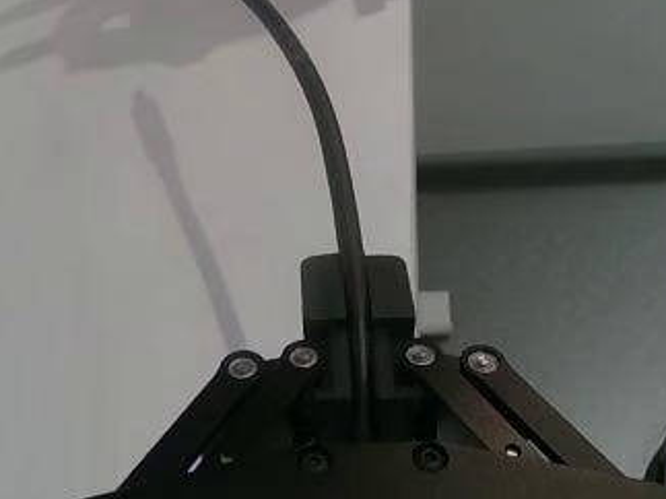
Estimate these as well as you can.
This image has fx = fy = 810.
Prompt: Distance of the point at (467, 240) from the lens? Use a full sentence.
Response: From the viewpoint of this photo, the point at (467, 240) is 1.105 m away.

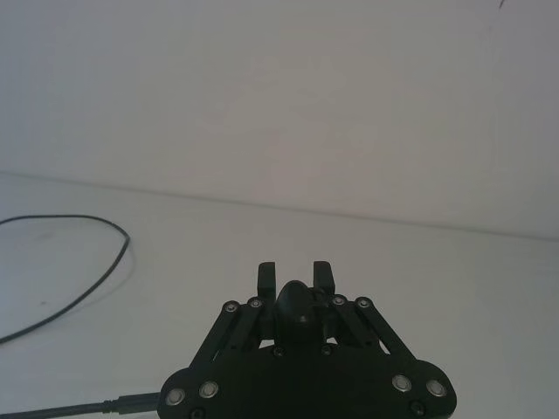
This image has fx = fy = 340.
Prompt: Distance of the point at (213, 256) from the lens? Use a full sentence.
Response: From the viewpoint of this photo, the point at (213, 256) is 0.433 m away.

